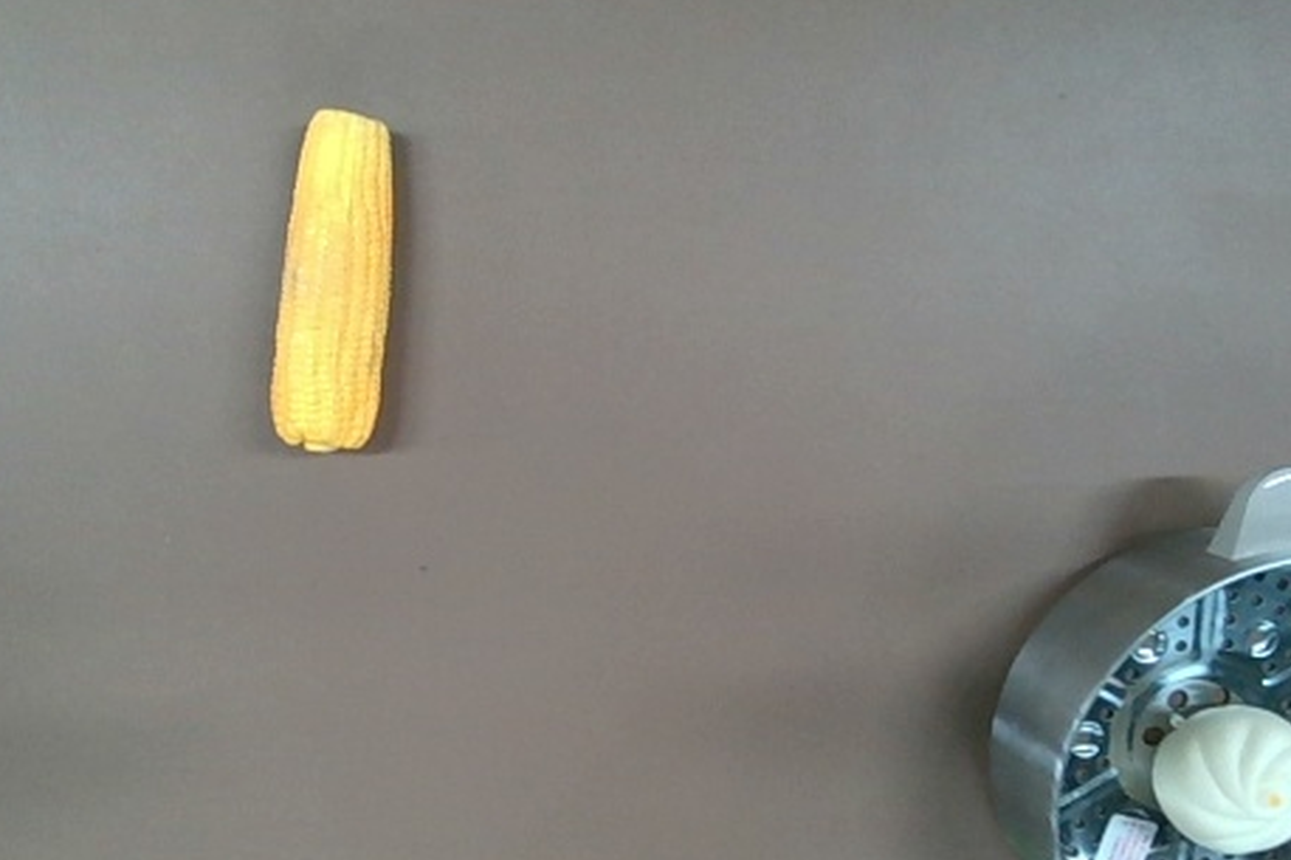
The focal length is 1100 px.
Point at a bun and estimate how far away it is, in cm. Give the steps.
Position in the image: (1233, 776)
Opposite edges: (1234, 706), (1234, 855)
Span in pixels = 855 - 706 = 149 px
Physical span ~ 7.9 cm
Depth = focal length * physical span / span in pixels = 1100 * 7.9 / 149 = 58.3 cm
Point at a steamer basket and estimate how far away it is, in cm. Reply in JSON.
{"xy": [1052, 734], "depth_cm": 52.9}
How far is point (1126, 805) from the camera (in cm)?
61.0
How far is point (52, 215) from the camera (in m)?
0.527
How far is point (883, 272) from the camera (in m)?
0.545
